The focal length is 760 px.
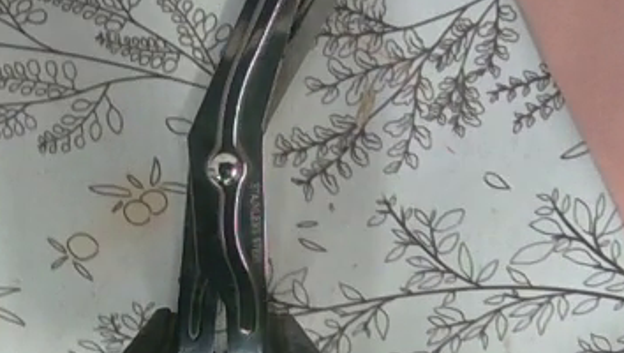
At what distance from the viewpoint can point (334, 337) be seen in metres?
0.157

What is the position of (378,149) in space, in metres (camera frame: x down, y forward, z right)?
(-0.005, 0.147, 0.012)

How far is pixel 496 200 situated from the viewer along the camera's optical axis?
0.153m

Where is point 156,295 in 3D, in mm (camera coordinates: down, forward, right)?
(24, 148, -31)

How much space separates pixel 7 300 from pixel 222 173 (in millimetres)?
51

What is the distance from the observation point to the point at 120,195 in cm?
14.1

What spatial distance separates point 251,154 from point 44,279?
48 millimetres

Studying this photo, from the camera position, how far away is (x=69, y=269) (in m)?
0.144

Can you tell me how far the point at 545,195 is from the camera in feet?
0.507

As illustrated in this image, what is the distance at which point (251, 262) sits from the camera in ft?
0.464

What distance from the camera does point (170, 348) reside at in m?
0.119

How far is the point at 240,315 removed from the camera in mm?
141

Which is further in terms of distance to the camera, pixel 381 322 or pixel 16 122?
pixel 381 322

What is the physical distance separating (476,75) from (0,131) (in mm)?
88

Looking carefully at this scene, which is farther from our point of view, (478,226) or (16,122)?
(478,226)

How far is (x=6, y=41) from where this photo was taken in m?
0.130

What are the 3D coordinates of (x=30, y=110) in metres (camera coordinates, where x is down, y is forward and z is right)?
(-0.012, 0.134, -0.051)

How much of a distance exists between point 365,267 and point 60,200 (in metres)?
0.061

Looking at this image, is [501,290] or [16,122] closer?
[16,122]

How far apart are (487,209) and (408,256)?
0.018m

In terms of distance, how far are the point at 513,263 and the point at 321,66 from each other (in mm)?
57
